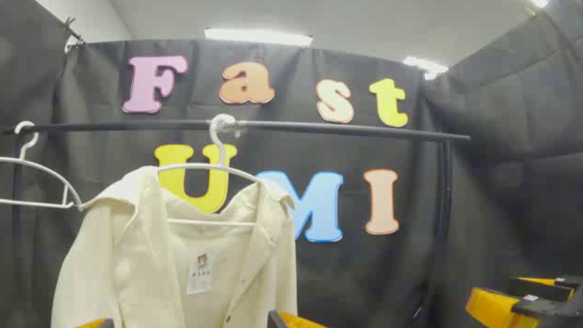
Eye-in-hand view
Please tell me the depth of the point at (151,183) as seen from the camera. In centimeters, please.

approximately 36.1 cm

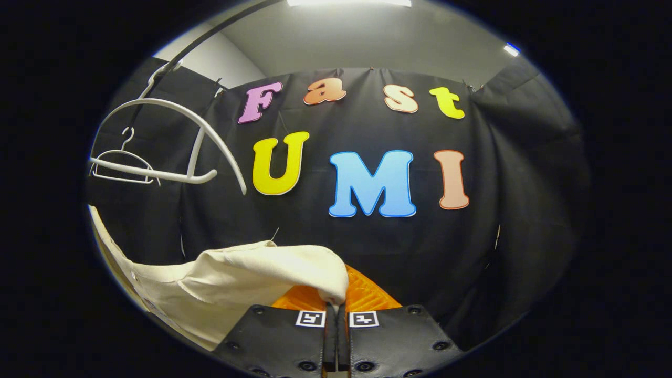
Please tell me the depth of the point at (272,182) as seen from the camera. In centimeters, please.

approximately 67.9 cm

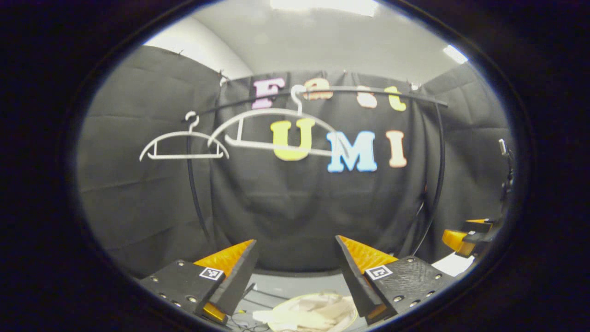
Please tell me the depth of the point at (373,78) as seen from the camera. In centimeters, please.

approximately 82.3 cm

